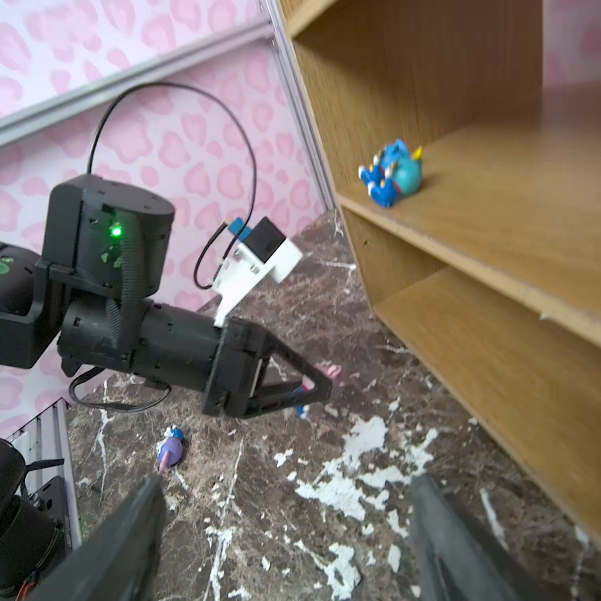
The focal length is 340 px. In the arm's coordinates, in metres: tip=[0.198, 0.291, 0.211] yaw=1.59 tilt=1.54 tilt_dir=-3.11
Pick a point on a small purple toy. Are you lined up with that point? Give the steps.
Small purple toy: pixel (171, 449)
Going straight down, the gripper lands: below the image
Gap right in the image ≈ -0.212 m
Gap up in the image ≈ 0.205 m
Image right, in the arm's axes = (cos(yaw), sin(yaw)) = (cos(1.59), sin(1.59)) = (-0.019, 1.000)
Image up, in the arm's axes = (-sin(yaw), cos(yaw)) = (-1.000, -0.019)
Move = gap right · image right + gap up · image up = -0.212 · (-0.019, 1.000) + 0.205 · (-1.000, -0.019) = (-0.201, -0.216) m
New position = tip + move = (0.198, 0.291) + (-0.201, -0.216) = (-0.003, 0.075) m
Distance to move = √((-0.201)² + (-0.216)²) = 0.295 m
Lined up (within 0.02 m)? 0.295 ≥ 0.02, so no
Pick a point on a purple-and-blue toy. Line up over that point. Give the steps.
Purple-and-blue toy: pixel (394, 176)
Going straight down, the gripper lands: below the image
Gap right in the image ≈ 0.097 m
Gap up in the image ≈ 0.233 m
Image right, in the arm's axes = (cos(yaw), sin(yaw)) = (cos(1.59), sin(1.59)) = (-0.019, 1.000)
Image up, in the arm's axes = (-sin(yaw), cos(yaw)) = (-1.000, -0.019)
Move = gap right · image right + gap up · image up = 0.097 · (-0.019, 1.000) + 0.233 · (-1.000, -0.019) = (-0.235, 0.093) m
New position = tip + move = (0.198, 0.291) + (-0.235, 0.093) = (-0.037, 0.384) m
Distance to move = √((-0.235)² + 0.093²) = 0.253 m
Lined up before moving (within 0.02 m)? 0.253 ≥ 0.02, so no
